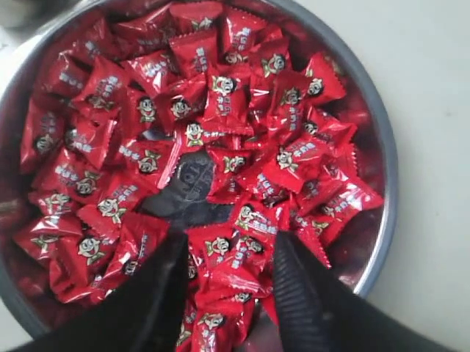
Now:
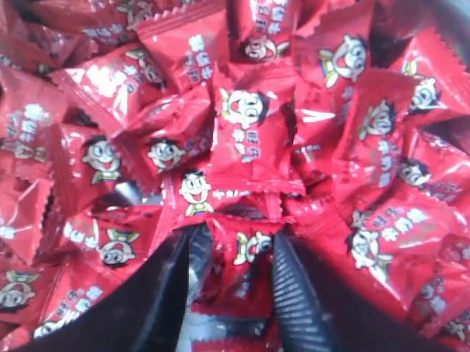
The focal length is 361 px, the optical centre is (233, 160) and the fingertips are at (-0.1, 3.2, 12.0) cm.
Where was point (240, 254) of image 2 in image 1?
[226, 167]
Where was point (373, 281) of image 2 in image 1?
[288, 173]
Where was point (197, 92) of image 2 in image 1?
[199, 77]
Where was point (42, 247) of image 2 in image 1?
[105, 160]
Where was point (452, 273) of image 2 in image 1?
[324, 177]
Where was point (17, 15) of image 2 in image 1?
[108, 30]
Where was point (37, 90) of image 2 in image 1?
[115, 69]
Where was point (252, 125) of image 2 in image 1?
[227, 94]
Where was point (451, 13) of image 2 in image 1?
[328, 46]
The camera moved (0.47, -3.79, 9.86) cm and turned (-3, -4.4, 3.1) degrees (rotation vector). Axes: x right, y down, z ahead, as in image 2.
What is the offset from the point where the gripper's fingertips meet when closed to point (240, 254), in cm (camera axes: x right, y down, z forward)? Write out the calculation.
In image 1: (226, 167)
Lens distortion: small
With the camera's turn undone = (226, 167) rotated by (3, 4.4, -3.1) degrees = (254, 148)
Parallax in y = 148 - 254 = -106 px
Pixels from centre = 148 - 160 = -12 px
Depth = (focal length * move down - pixels from centre * move ahead) / parallax = (361 * (-3.79) - (-12) * 9.86) / (-106) = (-1368.19 - (-118.32)) / (-106) = -1249.87 / (-106) = 11.8 cm
Right of the camera = (x - centre x) * depth / focal length = (240 - 233) * 11.8 / 361 = 0.2 cm
Down from the camera = (y - centre y) * depth / focal length = (254 - 160) * 11.8 / 361 = 3.1 cm
Offset = (right, down, depth) - fingertips = (0.2, 3.1, 11.8) - (-0.1, 3.2, 12.0) = (0.3, -0.1, -0.2) cm
If I closed now, would that point be between the fingertips? yes
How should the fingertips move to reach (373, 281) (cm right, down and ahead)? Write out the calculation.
In image 1: (288, 173)
Lens distortion: small
With the camera's turn undone = (288, 173) rotated by (3, 4.4, -3.1) degrees = (317, 150)
Parallax in y = 150 - 281 = -131 px
Pixels from centre = 150 - 160 = -10 px
Depth = (focal length * move down - pixels from centre * move ahead) / parallax = (361 * (-3.79) - (-10) * 9.86) / (-131) = (-1368.19 - (-98.6)) / (-131) = -1269.59 / (-131) = 9.7 cm
Right of the camera = (x - centre x) * depth / focal length = (373 - 233) * 9.7 / 361 = 3.8 cm
Down from the camera = (y - centre y) * depth / focal length = (281 - 160) * 9.7 / 361 = 3.3 cm
Offset = (right, down, depth) - fingertips = (3.8, 3.3, 9.7) - (-0.1, 3.2, 12.0) = (3.9, 0.1, -2.3) cm
If I closed now, would that point be between the fingertips? maybe
